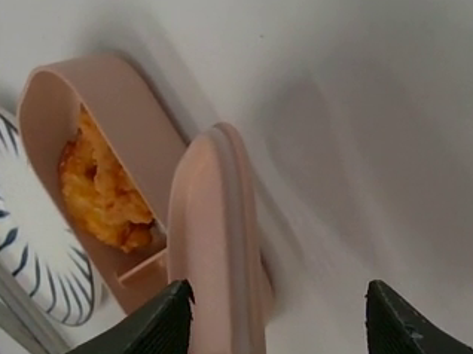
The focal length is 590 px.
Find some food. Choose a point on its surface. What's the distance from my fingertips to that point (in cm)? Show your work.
Where the fingertips would meet: at (275, 285), depth ≈ 14.9 cm
Food: at (106, 207), depth ≈ 31.1 cm
Forward = object depth − fingertip depth = 31.1 − 14.9 = 16.2 cm
Right of the fingertips ≈ -9.4 cm
Down from the fingertips ≈ -1.9 cm
Total distance = √(forward² + right² + down²) = √(16.2² + (-9.4)² + (-1.9)²) = 18.8 cm
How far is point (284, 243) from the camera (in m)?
0.299
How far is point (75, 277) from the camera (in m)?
0.486
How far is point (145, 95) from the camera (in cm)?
30.8
